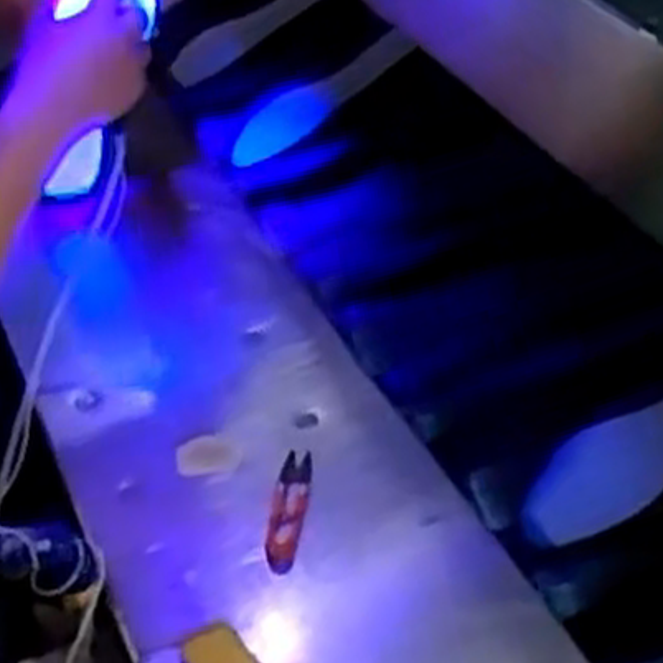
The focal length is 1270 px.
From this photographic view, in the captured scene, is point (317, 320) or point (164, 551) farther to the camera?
point (317, 320)

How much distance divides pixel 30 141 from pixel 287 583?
39.0cm

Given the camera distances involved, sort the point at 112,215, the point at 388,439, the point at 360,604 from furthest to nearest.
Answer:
the point at 112,215
the point at 388,439
the point at 360,604

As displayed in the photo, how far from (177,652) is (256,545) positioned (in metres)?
0.097

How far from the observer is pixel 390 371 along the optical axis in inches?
45.69

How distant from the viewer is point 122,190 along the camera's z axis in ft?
3.771

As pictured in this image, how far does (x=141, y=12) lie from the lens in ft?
3.408

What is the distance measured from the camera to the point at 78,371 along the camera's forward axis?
1.059 meters

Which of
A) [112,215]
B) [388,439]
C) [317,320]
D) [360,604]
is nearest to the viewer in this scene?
[360,604]

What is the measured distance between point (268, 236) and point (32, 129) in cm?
33.0

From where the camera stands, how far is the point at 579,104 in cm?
86.3

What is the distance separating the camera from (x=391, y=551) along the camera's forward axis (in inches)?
34.65

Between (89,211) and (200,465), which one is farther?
(89,211)

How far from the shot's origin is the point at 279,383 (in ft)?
3.357

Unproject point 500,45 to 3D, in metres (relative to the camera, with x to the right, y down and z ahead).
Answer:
(0.112, -0.189, 0.820)

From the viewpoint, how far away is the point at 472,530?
890mm

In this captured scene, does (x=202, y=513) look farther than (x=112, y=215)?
No

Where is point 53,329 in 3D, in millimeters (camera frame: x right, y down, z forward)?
(-231, -3, 1068)

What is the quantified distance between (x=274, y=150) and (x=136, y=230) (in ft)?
0.733

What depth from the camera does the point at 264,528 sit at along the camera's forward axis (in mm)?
890

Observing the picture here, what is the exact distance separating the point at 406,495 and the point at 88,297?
0.375m

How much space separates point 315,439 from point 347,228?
1.152ft

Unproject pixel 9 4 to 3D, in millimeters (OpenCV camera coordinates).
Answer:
(-335, -339, 1295)
